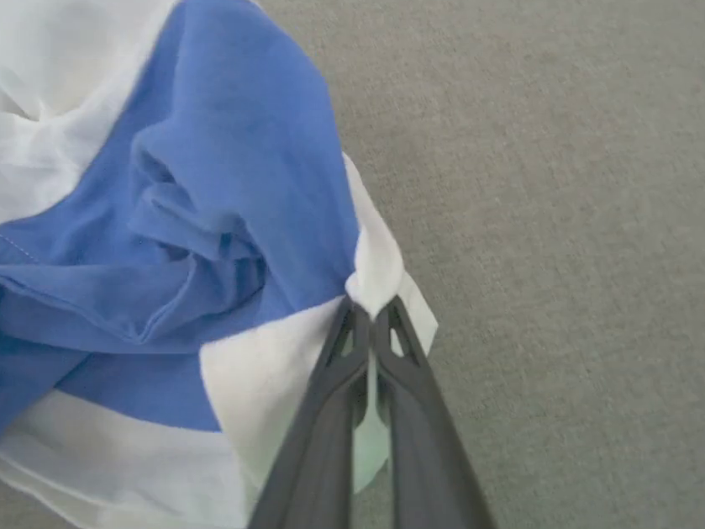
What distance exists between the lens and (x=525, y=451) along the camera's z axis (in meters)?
0.131

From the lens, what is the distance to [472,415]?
0.137 m

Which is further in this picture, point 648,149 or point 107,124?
point 648,149

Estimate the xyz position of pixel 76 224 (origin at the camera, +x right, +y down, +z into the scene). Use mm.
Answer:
(-103, -15, 160)

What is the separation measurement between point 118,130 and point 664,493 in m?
0.226

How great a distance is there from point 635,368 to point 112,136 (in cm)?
20.8

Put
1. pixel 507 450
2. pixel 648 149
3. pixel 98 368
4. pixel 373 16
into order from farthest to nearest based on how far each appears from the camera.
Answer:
pixel 373 16 → pixel 648 149 → pixel 98 368 → pixel 507 450

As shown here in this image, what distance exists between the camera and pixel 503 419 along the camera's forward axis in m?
0.136

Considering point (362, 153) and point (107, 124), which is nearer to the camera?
point (107, 124)

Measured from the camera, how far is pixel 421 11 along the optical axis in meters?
0.237

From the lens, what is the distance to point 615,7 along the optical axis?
0.751 feet

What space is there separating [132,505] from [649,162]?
0.246 metres

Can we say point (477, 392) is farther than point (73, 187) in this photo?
No

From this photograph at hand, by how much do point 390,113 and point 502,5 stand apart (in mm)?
108

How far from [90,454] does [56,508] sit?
0.80 inches

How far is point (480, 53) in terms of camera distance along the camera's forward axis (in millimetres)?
215

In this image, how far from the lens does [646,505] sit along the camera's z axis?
122 millimetres

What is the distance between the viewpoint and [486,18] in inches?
9.02

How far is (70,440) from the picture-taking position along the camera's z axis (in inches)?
5.95

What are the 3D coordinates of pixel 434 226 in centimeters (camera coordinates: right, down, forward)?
(3.3, -1.5, 16.7)

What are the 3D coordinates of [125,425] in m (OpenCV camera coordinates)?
(-0.081, 0.057, 0.149)

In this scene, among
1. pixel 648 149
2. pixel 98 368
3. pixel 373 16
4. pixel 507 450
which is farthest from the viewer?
pixel 373 16

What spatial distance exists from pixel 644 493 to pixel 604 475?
0.045ft
